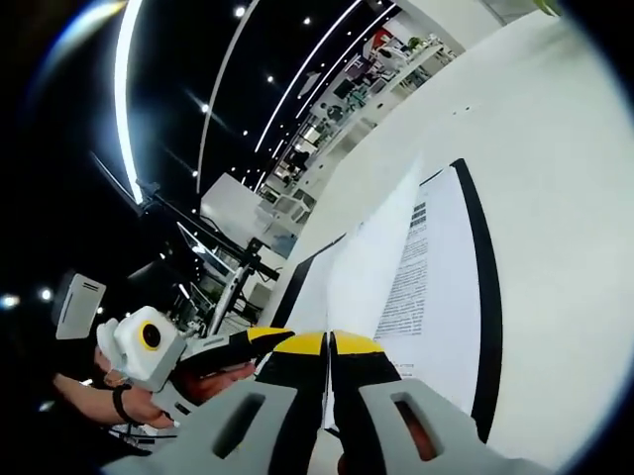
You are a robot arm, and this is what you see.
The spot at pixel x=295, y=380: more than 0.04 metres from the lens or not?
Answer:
Yes.
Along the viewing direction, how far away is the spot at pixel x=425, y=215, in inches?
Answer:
9.0 inches.
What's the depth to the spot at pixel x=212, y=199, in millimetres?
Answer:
4243 millimetres.
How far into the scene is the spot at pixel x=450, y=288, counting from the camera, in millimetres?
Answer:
145 millimetres.
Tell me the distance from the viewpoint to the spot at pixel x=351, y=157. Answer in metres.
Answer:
0.924 metres.
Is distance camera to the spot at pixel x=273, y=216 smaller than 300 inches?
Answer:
Yes.
